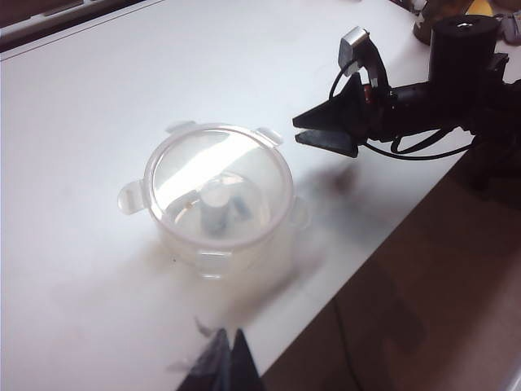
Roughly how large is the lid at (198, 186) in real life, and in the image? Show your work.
True size ≈ 14.9 cm
Endpoints: (145, 188), (291, 183)
Apparent size = √((291 − 145)² + (188 − 183)²) = 146 px
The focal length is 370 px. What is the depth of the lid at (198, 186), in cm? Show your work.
Depth = focal length × true size / apparent size = 370 × 14.9 / 146 = 37.8 cm
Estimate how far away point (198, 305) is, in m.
0.40
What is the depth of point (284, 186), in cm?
39.4
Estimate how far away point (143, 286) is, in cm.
39.9
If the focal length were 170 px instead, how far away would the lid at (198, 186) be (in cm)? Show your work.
Depth = focal length × true size / apparent size = 170 × 14.9 / 146 = 17.3 cm
